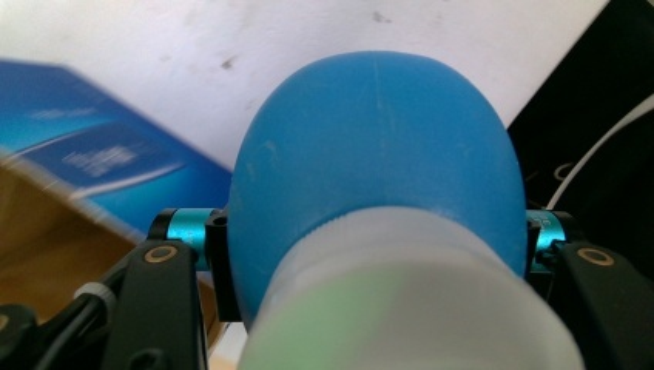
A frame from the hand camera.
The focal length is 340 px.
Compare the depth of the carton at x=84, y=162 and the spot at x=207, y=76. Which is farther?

The spot at x=207, y=76

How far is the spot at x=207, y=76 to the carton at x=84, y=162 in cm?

14.5 cm

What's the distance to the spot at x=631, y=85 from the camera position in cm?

38.4 cm

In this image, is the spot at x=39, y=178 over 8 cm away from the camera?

Yep

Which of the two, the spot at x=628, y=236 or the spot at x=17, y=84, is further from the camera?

The spot at x=628, y=236

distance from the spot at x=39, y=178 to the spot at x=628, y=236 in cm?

52.2 cm

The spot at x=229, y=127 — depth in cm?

33.0 cm

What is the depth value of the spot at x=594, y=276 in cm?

7.8 cm

